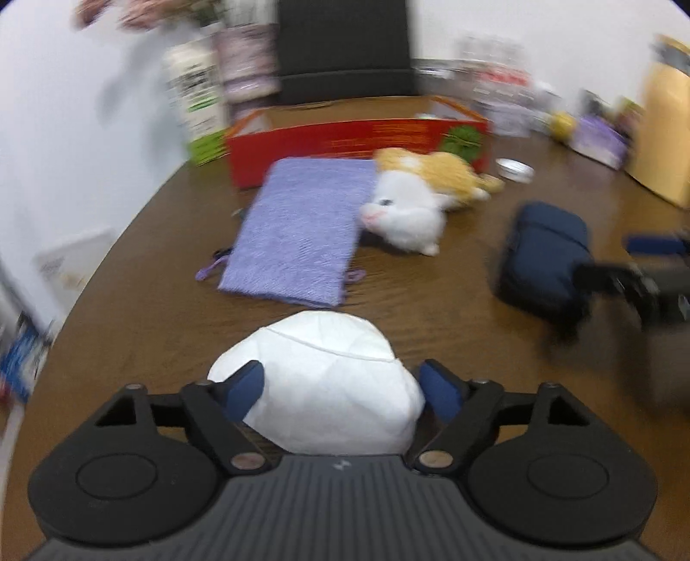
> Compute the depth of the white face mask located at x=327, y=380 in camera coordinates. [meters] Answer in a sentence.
From the lens, the white face mask located at x=327, y=380 is about 0.131 meters away.
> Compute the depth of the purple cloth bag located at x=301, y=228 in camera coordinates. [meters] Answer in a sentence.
From the lens, the purple cloth bag located at x=301, y=228 is about 0.230 meters away.
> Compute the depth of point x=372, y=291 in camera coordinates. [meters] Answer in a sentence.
From the lens, point x=372, y=291 is about 0.214 meters away.
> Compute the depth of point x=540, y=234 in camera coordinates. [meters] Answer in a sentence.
From the lens, point x=540, y=234 is about 0.205 meters away.
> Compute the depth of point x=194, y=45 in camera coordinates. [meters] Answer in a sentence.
From the lens, point x=194, y=45 is about 0.399 meters away.
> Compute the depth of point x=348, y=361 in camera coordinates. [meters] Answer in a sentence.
From the lens, point x=348, y=361 is about 0.137 meters away.
